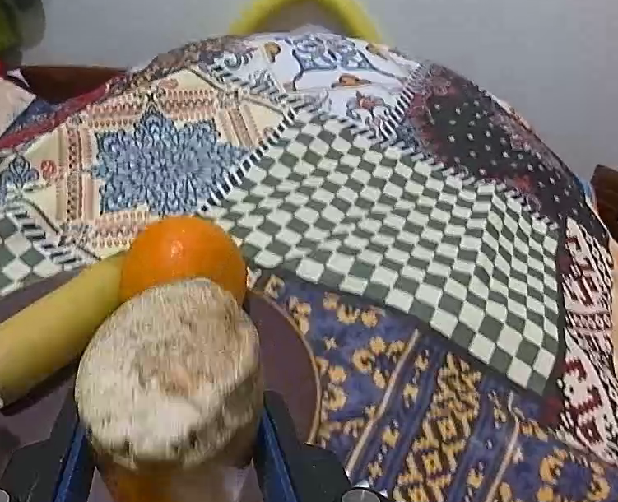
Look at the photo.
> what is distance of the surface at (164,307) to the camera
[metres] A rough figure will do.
0.11 m
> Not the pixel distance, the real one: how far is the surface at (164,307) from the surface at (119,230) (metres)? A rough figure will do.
0.25 m
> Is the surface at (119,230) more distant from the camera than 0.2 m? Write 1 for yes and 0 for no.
1
